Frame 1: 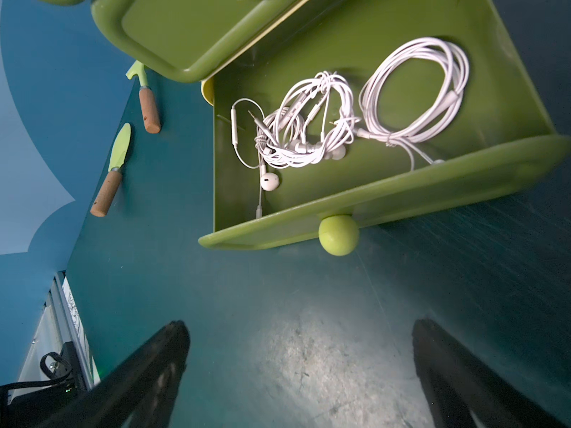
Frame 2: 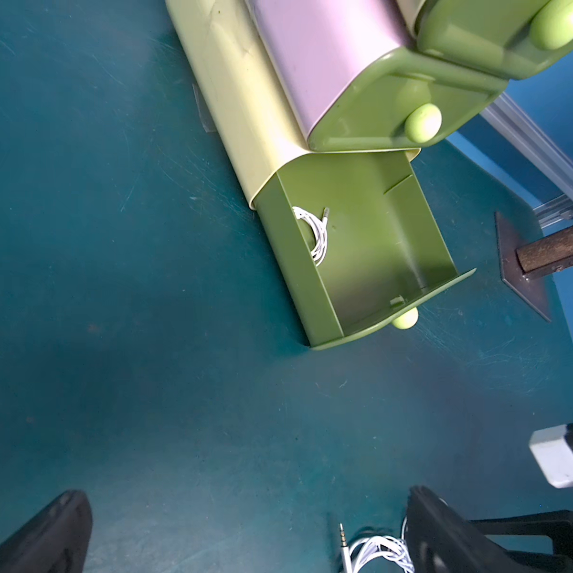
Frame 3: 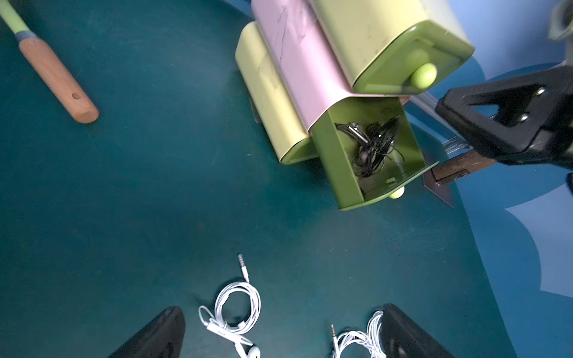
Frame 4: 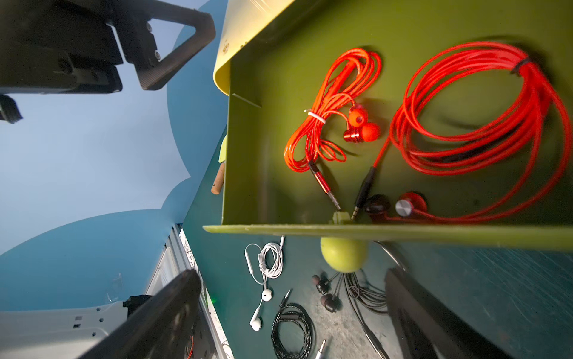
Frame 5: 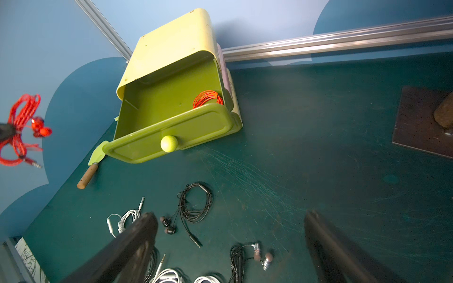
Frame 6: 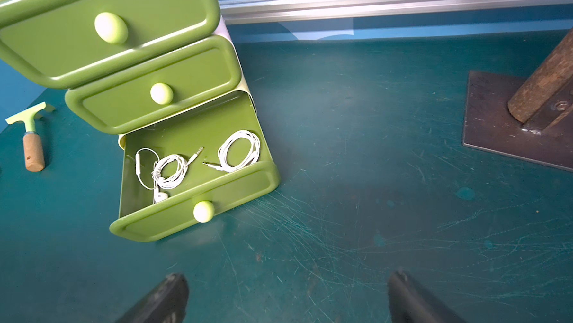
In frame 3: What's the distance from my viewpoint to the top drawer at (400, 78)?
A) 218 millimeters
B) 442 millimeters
A
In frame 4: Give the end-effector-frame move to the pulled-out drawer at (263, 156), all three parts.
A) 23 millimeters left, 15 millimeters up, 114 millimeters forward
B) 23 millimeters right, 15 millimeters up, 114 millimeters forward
A
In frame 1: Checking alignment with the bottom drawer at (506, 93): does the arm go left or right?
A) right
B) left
A
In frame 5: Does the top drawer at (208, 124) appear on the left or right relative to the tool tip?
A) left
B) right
A
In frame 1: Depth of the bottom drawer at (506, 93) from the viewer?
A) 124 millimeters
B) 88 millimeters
A
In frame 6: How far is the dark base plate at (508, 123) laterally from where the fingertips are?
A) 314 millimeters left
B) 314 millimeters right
B
